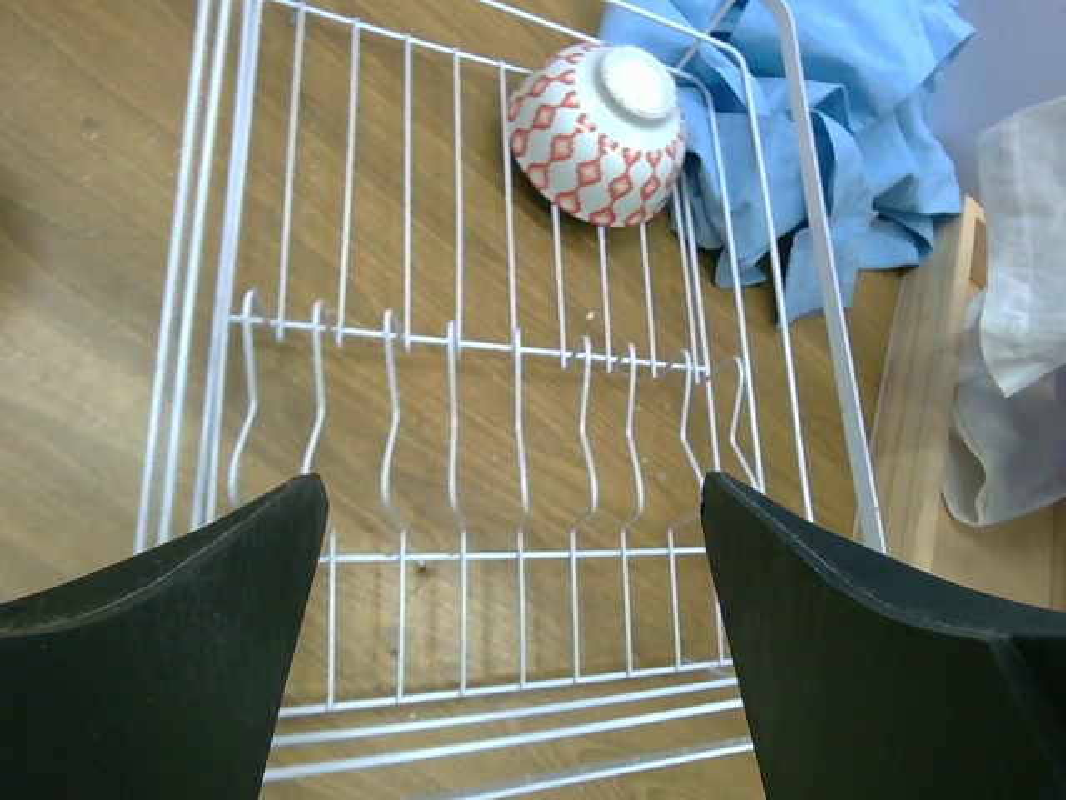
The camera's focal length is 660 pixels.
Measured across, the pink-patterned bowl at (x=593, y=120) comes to 0.103 m.
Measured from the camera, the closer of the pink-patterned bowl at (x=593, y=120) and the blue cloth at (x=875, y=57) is the pink-patterned bowl.
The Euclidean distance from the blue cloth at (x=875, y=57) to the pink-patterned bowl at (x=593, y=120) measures 0.219 m.
